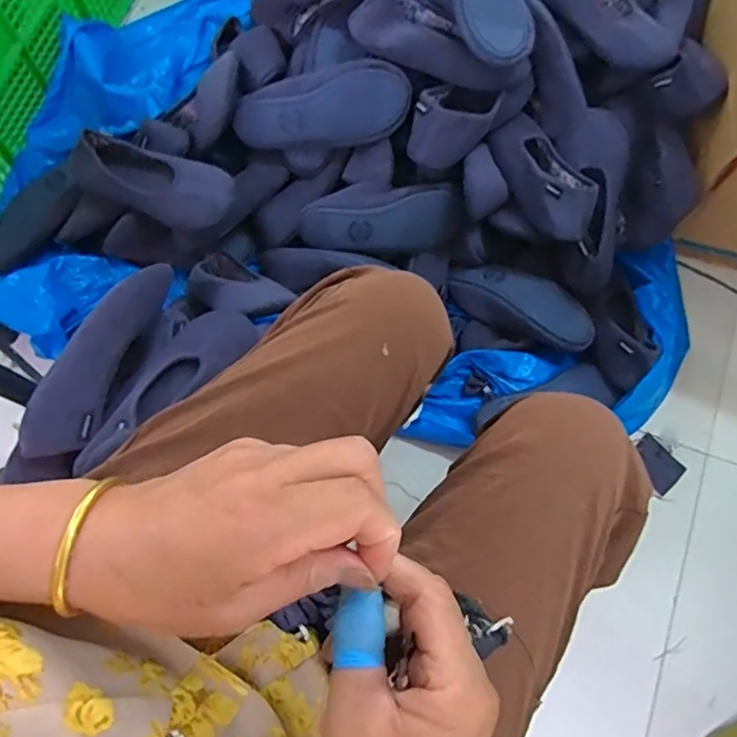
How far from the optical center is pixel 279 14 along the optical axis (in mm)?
881

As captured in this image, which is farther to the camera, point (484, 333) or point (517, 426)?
point (484, 333)

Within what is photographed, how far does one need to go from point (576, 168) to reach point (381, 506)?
0.802 meters

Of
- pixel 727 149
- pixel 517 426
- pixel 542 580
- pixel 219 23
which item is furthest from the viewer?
pixel 219 23

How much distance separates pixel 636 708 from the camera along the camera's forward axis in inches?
31.68

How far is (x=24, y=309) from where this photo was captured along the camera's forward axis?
2.759ft

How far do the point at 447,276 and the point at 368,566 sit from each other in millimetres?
751

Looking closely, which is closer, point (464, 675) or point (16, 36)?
point (464, 675)

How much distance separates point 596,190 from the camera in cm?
84.0

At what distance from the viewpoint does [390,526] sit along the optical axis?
228 mm

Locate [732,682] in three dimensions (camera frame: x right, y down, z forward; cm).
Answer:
(51.5, 44.5, 82.4)

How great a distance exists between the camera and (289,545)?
0.208 m

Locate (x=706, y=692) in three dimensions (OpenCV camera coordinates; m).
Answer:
(0.475, 0.457, 0.817)

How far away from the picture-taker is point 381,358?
0.439 m

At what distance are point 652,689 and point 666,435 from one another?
37.0 centimetres

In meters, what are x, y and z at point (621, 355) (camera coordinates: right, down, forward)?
(0.365, -0.017, 0.859)

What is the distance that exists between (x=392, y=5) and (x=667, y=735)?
1080 millimetres

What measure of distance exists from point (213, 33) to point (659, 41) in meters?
0.758

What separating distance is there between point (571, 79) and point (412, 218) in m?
0.301

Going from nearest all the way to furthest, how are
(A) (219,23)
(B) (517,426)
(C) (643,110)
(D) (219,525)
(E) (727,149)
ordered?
(D) (219,525) < (B) (517,426) < (E) (727,149) < (C) (643,110) < (A) (219,23)

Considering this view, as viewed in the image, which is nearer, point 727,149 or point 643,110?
point 727,149

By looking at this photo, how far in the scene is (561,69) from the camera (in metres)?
0.875

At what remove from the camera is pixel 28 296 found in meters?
0.848
